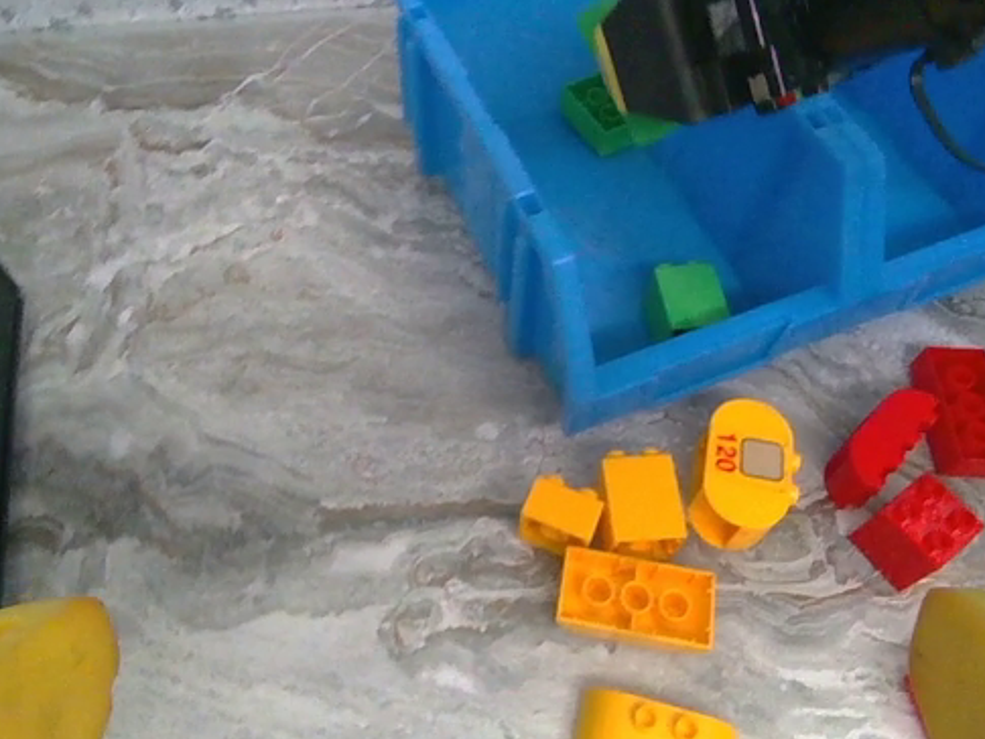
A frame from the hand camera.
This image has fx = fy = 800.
> From this photo, how wide is the orange rounded lego located at column 746, row 463?
[A] 1.9 cm
[B] 1.3 cm
[C] 4.3 cm
[D] 2.9 cm
[C]
> Check the length of the orange rounded lego located at column 746, row 463.
[A] 11.9 cm
[B] 2.3 cm
[C] 4.0 cm
[D] 6.9 cm
[D]
> What depth would a depth sensor at the camera report for the orange rounded lego located at column 746, row 463?
[A] 9.5 cm
[B] 22.9 cm
[C] 35.5 cm
[D] 14.8 cm
[C]
